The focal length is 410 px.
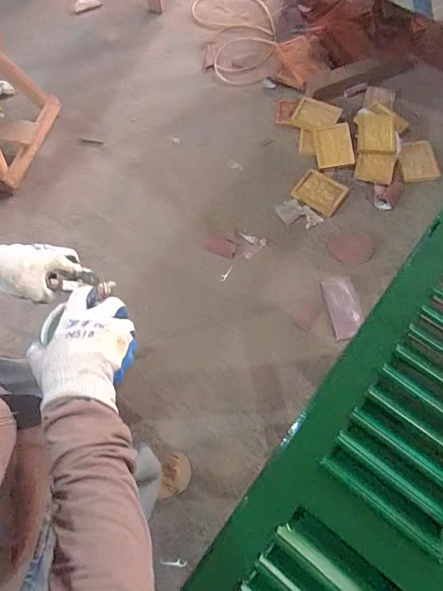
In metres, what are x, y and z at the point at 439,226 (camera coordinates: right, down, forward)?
(0.370, -0.118, 0.703)

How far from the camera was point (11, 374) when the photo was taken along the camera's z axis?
0.58 meters

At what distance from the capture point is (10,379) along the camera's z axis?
568 millimetres

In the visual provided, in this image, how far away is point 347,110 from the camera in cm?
172.3

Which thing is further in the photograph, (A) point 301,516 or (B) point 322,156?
(B) point 322,156

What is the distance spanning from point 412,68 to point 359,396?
162.6 cm

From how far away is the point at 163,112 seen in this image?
1.73 metres

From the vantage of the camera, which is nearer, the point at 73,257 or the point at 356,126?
the point at 73,257

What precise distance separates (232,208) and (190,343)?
532mm

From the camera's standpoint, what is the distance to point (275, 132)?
5.367ft

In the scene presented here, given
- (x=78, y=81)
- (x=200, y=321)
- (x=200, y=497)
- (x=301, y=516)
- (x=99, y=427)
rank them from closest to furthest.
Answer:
(x=99, y=427)
(x=301, y=516)
(x=200, y=497)
(x=200, y=321)
(x=78, y=81)

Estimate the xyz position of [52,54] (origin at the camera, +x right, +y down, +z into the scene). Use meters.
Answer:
(-0.810, -1.154, 1.906)

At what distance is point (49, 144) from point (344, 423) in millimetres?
1615

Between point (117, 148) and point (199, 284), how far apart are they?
0.71m

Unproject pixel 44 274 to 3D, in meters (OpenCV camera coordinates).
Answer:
(-0.233, -0.028, 0.535)

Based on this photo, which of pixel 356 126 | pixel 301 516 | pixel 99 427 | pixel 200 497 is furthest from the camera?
pixel 356 126

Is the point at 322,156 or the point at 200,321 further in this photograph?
the point at 322,156

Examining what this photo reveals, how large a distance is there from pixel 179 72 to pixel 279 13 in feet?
1.84

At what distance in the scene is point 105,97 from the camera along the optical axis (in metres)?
1.78

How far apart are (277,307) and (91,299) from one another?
99.4 cm

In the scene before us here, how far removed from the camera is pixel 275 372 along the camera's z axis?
1.33 meters

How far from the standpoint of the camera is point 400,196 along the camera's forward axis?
4.941 feet

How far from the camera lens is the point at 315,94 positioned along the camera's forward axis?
165.3 centimetres
